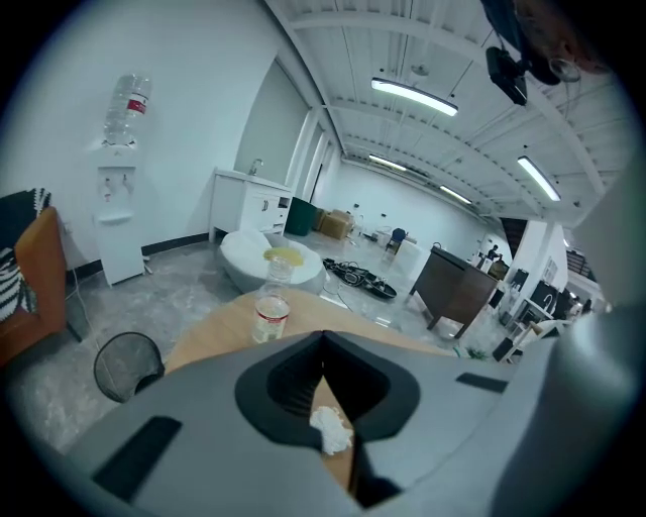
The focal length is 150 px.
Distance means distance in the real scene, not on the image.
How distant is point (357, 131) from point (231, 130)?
3453mm

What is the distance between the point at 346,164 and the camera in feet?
16.056

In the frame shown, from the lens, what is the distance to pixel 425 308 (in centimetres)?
166.6

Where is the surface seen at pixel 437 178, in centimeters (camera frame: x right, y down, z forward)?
(360.3, -242.6, 363.6)

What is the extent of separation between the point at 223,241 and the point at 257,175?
1383mm

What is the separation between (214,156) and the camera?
1.136 m

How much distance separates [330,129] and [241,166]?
2.872 m

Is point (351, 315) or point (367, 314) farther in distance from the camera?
point (367, 314)

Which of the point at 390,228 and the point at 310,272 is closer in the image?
the point at 310,272

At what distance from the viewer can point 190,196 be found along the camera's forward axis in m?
1.100

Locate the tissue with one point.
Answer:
(331,429)

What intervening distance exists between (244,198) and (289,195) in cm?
84.8

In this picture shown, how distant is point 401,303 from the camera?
1607mm

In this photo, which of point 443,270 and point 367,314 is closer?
point 367,314

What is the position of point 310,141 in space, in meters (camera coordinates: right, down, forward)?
(-0.194, -2.364, 2.656)

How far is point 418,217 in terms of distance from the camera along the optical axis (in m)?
4.622

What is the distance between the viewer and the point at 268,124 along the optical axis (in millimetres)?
1646

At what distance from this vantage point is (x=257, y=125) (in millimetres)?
1493
